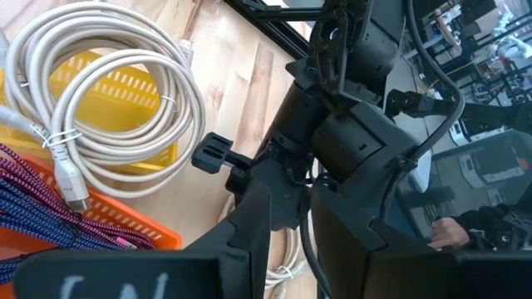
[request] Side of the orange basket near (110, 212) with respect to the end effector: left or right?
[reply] left
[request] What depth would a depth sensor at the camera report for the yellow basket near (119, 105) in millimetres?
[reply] 322 millimetres
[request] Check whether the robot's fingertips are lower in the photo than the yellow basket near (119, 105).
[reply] yes
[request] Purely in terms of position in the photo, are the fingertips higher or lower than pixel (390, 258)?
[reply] higher
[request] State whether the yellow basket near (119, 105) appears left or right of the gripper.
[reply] left
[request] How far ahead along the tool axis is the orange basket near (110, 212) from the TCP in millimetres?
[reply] 110 millimetres
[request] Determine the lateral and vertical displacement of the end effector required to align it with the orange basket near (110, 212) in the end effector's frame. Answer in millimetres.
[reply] left by 153 millimetres, down by 77 millimetres
